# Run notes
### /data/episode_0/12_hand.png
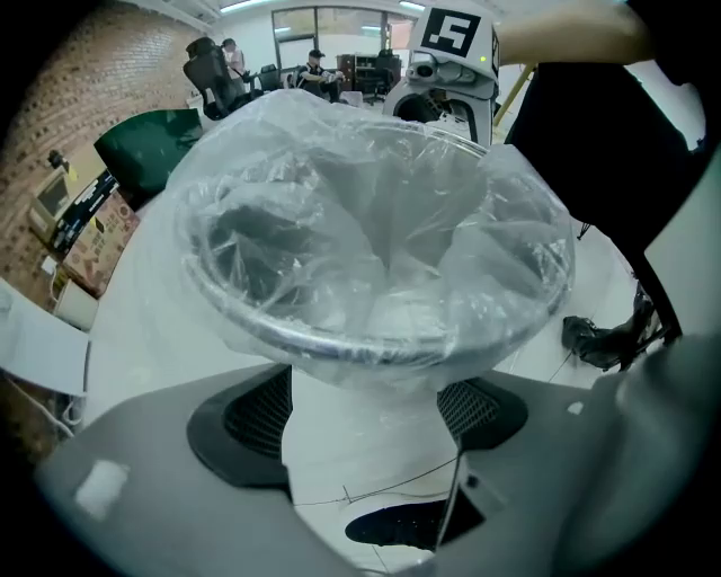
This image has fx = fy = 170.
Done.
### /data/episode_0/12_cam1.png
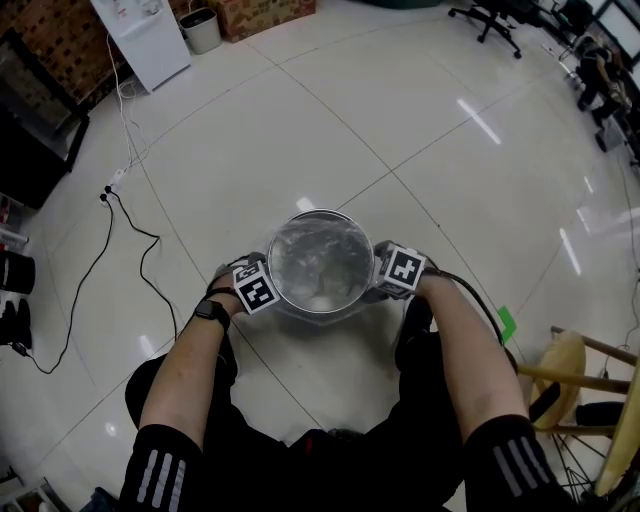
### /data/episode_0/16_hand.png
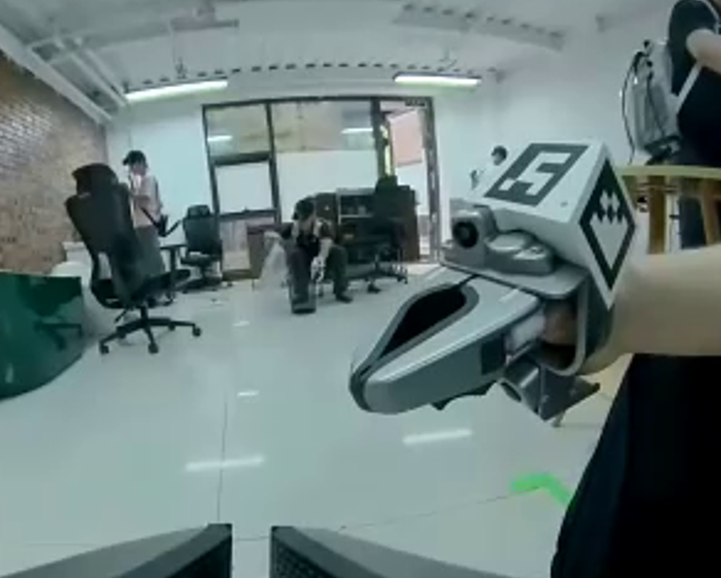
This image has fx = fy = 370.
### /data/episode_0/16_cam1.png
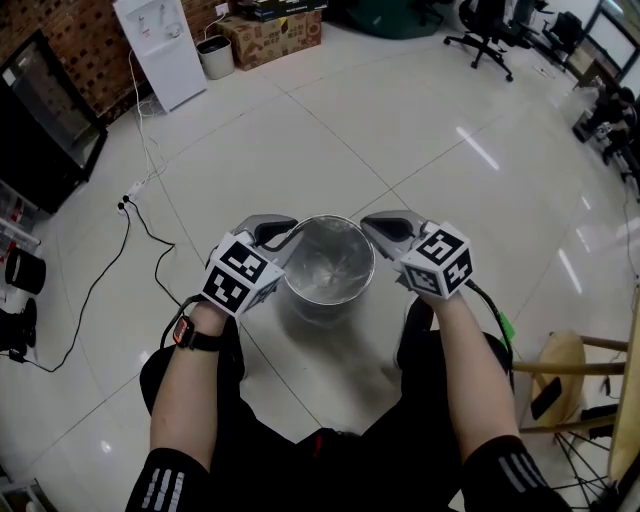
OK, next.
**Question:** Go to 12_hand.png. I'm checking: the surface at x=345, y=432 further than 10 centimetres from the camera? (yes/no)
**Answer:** Yes.

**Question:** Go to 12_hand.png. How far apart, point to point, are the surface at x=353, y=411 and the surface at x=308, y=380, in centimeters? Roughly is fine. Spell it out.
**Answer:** Ten centimetres.

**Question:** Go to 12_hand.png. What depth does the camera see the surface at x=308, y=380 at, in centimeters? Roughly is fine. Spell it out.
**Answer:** Twenty-eight centimetres.

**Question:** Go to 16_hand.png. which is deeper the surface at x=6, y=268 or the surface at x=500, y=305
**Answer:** The surface at x=6, y=268.

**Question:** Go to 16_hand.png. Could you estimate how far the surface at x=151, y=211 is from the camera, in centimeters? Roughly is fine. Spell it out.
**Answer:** Three hundred forty-five centimetres.

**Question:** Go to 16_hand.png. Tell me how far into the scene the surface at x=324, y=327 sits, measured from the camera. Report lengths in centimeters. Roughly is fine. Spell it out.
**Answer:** Two hundred thirty-eight centimetres.

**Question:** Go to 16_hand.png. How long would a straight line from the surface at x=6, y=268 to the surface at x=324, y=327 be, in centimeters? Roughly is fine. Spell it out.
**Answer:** Two hundred thirty-one centimetres.

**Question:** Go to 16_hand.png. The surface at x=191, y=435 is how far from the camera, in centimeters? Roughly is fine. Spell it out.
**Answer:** One hundred five centimetres.

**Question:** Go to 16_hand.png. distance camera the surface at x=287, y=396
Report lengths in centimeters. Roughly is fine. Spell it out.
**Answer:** One hundred thirty-six centimetres.

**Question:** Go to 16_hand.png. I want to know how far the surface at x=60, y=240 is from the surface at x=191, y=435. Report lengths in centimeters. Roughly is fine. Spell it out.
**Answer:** Two hundred ninety-two centimetres.

